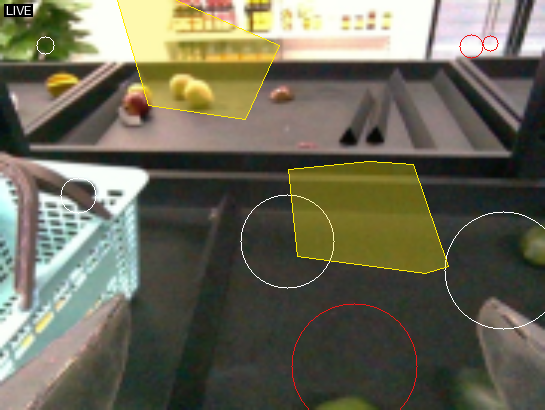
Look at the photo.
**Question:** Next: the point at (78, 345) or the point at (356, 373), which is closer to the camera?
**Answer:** The point at (78, 345)

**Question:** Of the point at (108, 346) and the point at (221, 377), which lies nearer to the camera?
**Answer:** The point at (108, 346)

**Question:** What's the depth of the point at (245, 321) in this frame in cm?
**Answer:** 60.7 centimetres

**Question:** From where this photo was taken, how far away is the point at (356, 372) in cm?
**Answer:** 52.7 centimetres

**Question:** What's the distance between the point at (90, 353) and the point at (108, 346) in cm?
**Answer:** 0.7 centimetres

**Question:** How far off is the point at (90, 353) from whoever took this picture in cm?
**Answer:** 7.8 centimetres

